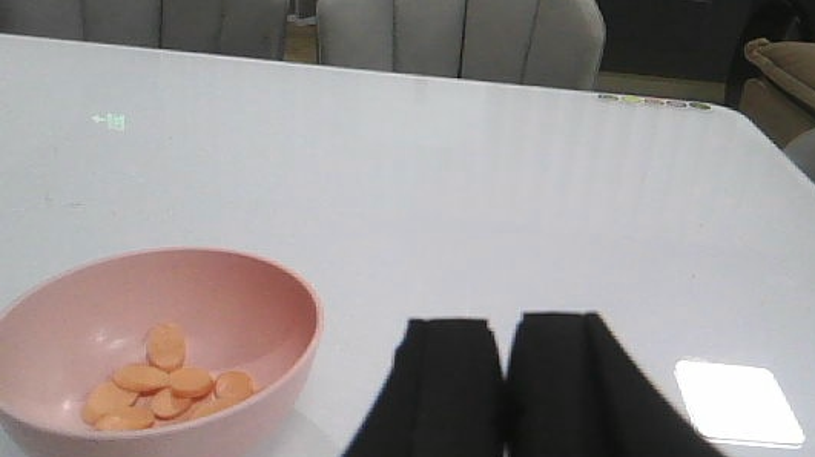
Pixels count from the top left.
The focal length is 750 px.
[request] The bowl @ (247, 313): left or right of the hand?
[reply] Left.
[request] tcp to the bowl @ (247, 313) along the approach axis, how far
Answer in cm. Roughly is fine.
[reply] 24 cm.
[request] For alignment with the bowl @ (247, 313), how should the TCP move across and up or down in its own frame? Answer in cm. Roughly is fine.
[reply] 13 cm to the left, 14 cm down.
